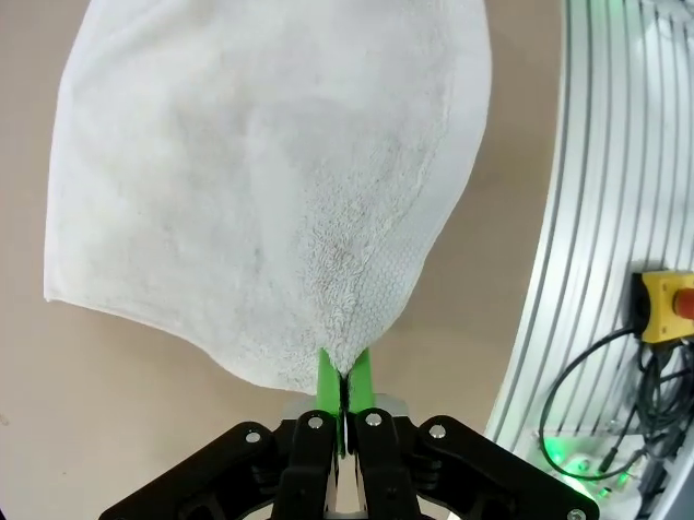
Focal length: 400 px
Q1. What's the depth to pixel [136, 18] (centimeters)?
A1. 24.0 cm.

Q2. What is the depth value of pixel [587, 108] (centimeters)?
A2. 36.6 cm.

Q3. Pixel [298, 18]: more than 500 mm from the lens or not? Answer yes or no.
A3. No.

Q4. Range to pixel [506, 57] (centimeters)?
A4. 23.8 cm.

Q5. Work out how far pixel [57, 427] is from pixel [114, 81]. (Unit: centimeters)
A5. 33.4 cm.

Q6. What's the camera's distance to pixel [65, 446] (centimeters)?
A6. 30.6 cm.

